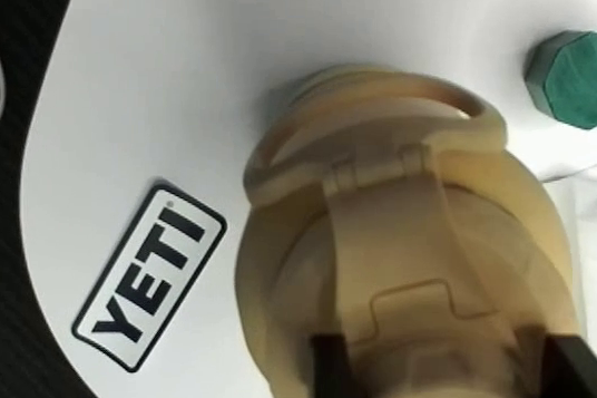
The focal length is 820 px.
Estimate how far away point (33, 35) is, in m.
1.21
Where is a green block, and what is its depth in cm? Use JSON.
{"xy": [581, 73], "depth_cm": 34.5}
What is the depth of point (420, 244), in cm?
17.7
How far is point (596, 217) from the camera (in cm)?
38.5
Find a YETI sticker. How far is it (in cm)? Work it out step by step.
Pixel: (156, 264)
Endpoints: (112, 256), (182, 298)
Size in pixels = sqrt((182 - 112)**2 + (298 - 256)**2) = 82 px
Real size ~ 4.3 cm
Distance = focal length * real size / size in pixels = 820 * 4.3 / 82 = 43.0 cm
